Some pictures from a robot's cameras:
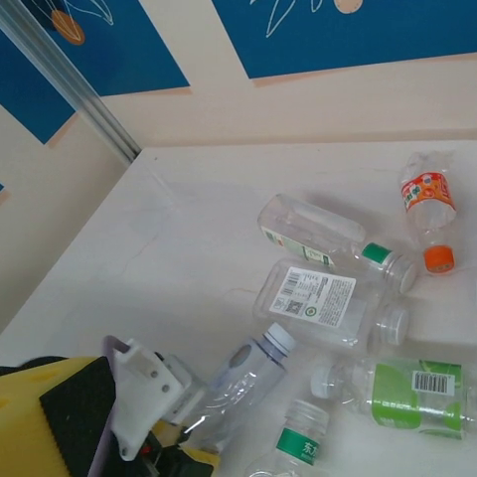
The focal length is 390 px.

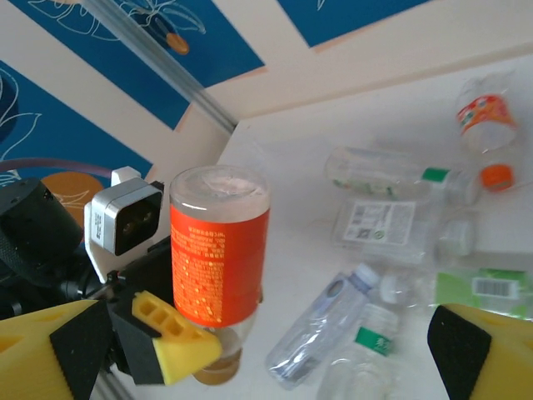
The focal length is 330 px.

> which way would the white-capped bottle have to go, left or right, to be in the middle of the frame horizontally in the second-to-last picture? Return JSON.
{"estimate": "left"}
